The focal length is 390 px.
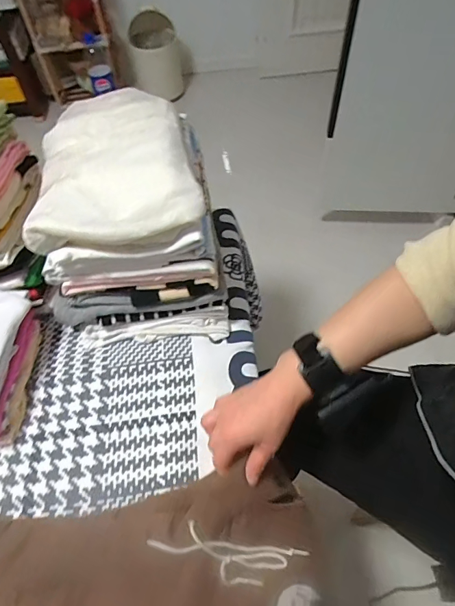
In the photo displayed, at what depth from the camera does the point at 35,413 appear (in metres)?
0.504

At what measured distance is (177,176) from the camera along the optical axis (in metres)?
0.452

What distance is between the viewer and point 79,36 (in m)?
1.309

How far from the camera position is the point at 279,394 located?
38.8cm

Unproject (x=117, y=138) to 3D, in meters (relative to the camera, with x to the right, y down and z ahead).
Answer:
(-0.138, -0.206, 0.491)

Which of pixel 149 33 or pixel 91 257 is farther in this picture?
pixel 149 33

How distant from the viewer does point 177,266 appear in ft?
1.610

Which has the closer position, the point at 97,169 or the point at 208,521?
the point at 208,521

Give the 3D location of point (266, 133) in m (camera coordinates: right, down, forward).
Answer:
(0.173, -0.762, 1.750)

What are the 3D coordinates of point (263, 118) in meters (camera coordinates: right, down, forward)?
(0.155, -0.797, 1.687)

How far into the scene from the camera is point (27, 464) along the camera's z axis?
0.463 m

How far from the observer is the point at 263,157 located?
1877 millimetres

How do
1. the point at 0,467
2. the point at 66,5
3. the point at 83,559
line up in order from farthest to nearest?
1. the point at 66,5
2. the point at 0,467
3. the point at 83,559

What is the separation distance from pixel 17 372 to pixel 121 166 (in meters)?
0.292

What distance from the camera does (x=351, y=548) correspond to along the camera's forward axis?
73.5cm

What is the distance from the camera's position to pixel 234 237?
0.687 metres

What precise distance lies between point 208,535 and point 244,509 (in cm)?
4.4

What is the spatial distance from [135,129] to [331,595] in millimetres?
824

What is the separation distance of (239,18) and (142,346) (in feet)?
3.858

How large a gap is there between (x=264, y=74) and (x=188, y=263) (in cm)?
126.8

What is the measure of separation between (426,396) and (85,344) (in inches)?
17.17

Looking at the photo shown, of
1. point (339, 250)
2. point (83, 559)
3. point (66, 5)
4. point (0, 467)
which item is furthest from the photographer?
point (339, 250)

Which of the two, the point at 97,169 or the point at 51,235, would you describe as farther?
the point at 97,169
